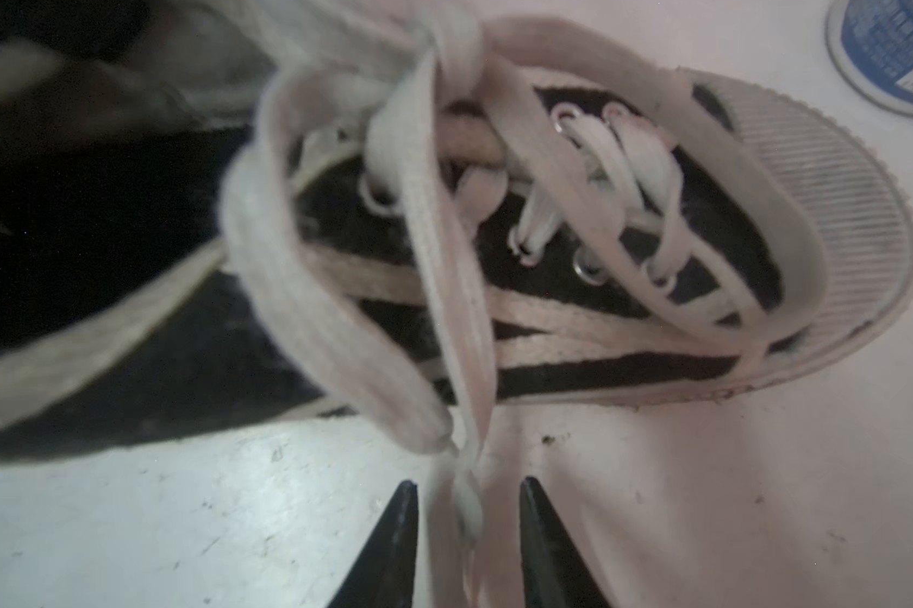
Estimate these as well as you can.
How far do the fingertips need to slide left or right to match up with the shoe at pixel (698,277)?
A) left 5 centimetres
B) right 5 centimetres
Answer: B) right 5 centimetres
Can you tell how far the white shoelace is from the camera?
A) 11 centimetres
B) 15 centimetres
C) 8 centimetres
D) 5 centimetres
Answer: D) 5 centimetres
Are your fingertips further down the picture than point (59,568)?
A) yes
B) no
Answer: B) no
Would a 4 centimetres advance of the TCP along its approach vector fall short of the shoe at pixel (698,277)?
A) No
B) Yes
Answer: A) No
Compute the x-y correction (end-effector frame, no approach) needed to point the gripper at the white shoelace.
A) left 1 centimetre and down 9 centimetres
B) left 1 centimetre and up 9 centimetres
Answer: B) left 1 centimetre and up 9 centimetres
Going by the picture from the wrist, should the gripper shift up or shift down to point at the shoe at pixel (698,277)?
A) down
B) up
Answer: B) up
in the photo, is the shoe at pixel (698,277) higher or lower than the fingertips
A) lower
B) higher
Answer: B) higher
